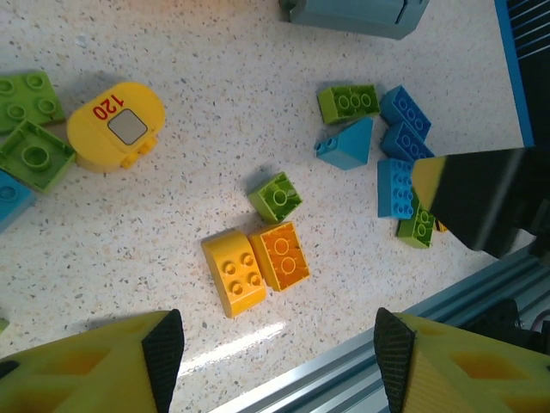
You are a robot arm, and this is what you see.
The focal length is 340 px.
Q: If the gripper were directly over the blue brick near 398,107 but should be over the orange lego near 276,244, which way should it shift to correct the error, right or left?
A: left
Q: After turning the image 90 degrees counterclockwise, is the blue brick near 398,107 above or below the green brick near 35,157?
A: above
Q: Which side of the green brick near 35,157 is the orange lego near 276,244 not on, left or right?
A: left
